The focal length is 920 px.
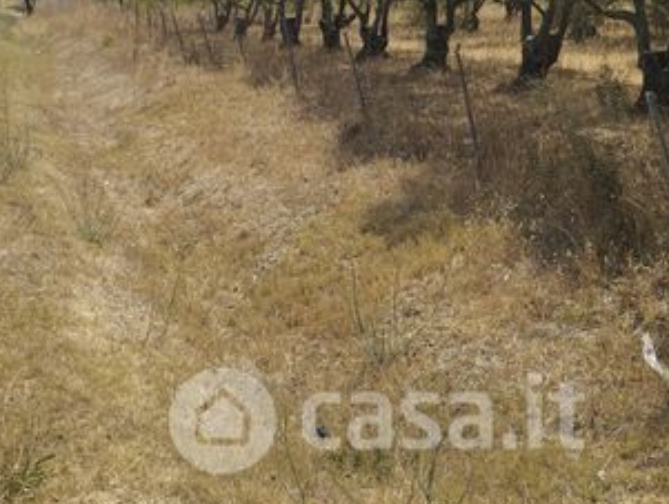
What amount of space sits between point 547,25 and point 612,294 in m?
12.3

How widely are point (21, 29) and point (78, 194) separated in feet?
148

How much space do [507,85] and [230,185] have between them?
8634 mm

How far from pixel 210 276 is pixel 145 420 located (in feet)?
16.6

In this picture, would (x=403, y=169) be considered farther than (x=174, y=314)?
Yes

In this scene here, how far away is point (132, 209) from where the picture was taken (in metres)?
13.7

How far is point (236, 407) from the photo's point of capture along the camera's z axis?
7033 mm

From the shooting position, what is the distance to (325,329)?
9.32 m

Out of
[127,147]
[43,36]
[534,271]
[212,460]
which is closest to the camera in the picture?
[212,460]

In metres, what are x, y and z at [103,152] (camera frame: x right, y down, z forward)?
(-4.46, -1.96, 17.93)

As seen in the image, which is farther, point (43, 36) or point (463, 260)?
point (43, 36)

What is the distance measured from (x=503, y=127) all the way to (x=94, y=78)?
19.2 meters

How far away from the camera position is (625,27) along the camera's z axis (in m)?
34.6

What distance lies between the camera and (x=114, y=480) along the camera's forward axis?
5173mm

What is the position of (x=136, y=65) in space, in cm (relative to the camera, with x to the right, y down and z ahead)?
(-644, -611, 2985)

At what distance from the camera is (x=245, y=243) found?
12.0 meters

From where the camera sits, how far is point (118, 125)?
68.5 ft

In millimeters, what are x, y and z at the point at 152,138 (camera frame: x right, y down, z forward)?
(-3623, -2283, 18406)

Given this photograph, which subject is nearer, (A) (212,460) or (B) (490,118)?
(A) (212,460)

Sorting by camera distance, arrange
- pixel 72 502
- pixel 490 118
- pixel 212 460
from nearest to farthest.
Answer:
pixel 72 502
pixel 212 460
pixel 490 118

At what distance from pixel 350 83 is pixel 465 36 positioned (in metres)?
15.7

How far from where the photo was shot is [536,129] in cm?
1373

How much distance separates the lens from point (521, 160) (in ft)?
37.6
